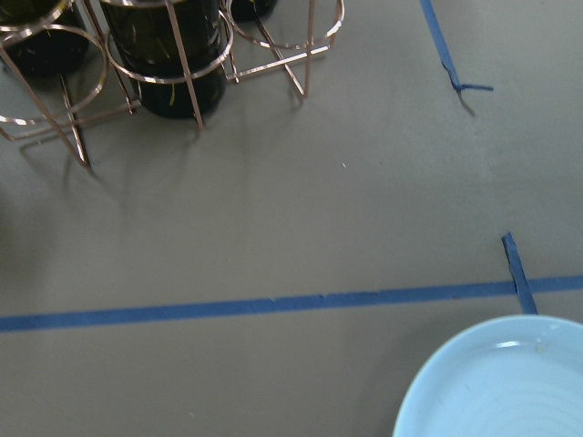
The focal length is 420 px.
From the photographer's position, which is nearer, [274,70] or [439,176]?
[439,176]

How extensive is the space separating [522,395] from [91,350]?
257 millimetres

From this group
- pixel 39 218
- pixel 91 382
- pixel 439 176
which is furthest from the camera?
pixel 439 176

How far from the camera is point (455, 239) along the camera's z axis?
0.973 feet

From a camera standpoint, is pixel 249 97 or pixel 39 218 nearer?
pixel 39 218

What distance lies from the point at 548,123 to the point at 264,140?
0.769 feet

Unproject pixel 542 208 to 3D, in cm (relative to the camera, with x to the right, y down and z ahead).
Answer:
(18.5, -1.0, 31.2)

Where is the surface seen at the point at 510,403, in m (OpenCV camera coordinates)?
(0.128, 0.107, 0.248)

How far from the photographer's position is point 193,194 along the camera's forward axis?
301 millimetres

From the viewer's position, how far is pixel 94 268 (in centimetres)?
27.4

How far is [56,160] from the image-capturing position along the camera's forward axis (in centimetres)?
30.7

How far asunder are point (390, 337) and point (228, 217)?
0.437ft

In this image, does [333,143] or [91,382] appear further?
[333,143]

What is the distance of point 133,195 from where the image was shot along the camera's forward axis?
29.8 cm

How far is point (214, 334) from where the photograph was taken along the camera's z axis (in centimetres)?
26.0

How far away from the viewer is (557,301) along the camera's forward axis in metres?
0.28

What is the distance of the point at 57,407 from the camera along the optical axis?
0.778ft

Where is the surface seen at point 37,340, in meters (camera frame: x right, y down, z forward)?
(-0.152, 0.072, 0.252)

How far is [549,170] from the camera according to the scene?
327 mm

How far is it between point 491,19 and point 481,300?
0.28 meters

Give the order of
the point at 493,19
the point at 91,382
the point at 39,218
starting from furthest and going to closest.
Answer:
the point at 493,19
the point at 39,218
the point at 91,382

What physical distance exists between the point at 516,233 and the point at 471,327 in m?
0.08
